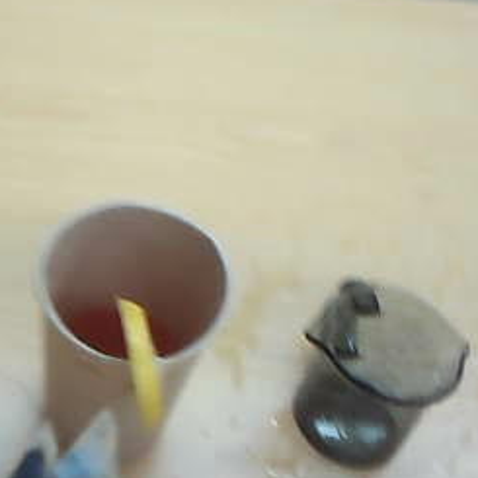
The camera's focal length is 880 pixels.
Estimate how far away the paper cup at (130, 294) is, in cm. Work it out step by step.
Physical size ≈ 7.9 cm
Edges: (102, 406), (152, 208)
Apparent size = √((152 - 102)² + (406 - 208)²) = 204 px
Distance from the camera = focal length × physical size / apparent size = 880 × 7.9 / 204 = 34.1 cm
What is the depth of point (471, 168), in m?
0.546
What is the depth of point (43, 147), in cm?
50.6
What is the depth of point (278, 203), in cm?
49.8
